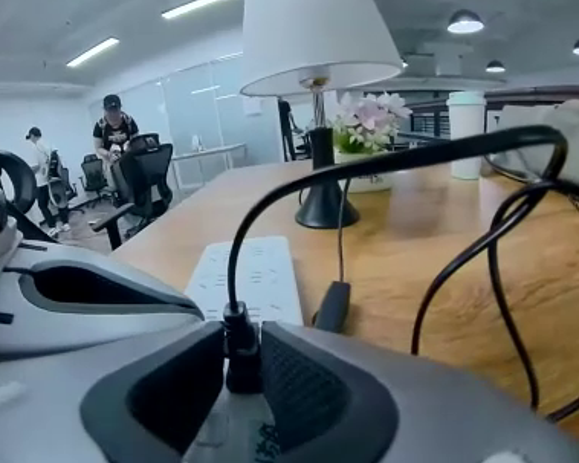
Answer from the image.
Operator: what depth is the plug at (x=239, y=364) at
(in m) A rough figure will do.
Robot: 0.1
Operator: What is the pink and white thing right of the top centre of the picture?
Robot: It is a bunch of flowers with green leaves in a pot.
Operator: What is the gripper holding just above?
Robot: A white power strip
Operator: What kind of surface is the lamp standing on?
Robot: A wooden tabletop
